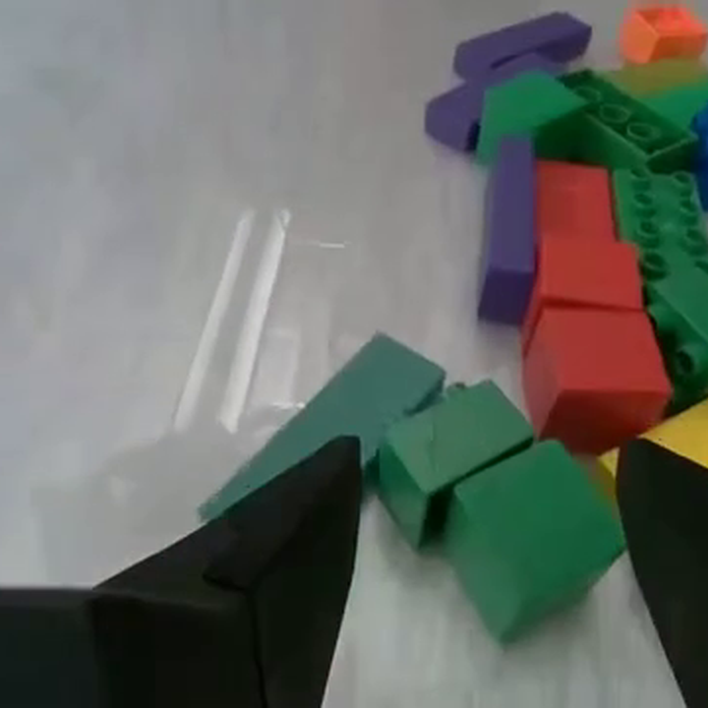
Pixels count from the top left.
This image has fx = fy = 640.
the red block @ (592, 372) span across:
4.1 cm
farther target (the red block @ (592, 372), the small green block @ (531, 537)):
The red block
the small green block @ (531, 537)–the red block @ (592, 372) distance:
5.1 cm
